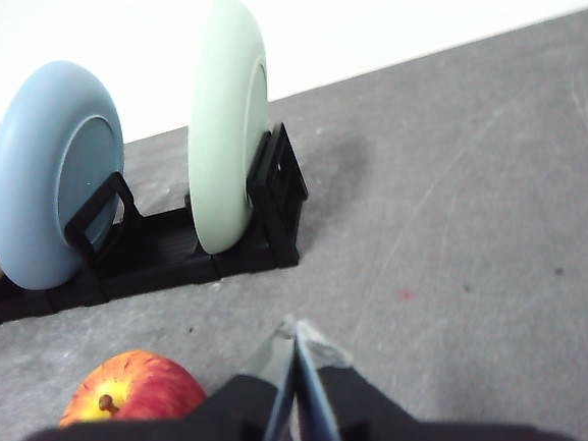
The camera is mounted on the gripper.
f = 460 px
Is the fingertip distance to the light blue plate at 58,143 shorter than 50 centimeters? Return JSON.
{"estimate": true}
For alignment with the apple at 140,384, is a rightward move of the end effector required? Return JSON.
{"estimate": false}
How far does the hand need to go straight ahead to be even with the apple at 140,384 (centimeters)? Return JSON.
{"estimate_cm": 6.4}
